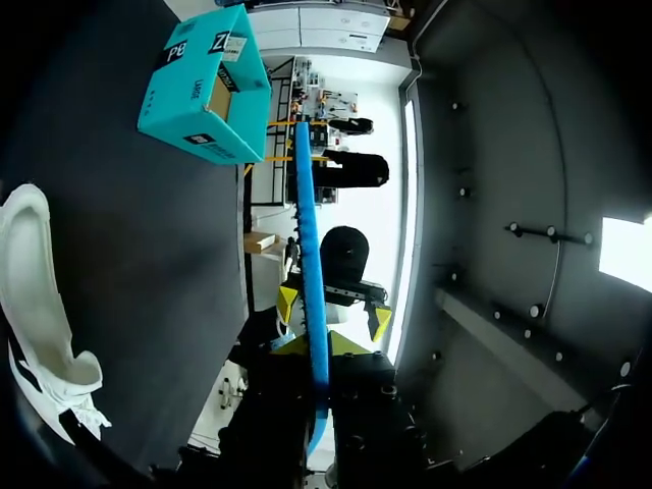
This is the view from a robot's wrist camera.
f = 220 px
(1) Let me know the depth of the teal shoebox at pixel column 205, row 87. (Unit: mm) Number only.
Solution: 214
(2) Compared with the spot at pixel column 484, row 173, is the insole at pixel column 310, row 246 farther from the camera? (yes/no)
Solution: no
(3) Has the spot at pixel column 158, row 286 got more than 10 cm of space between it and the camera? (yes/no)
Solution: yes
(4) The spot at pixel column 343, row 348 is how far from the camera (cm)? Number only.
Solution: 8.9
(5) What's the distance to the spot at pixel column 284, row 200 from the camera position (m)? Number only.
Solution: 2.585
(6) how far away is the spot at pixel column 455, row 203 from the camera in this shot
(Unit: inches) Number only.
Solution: 111.0
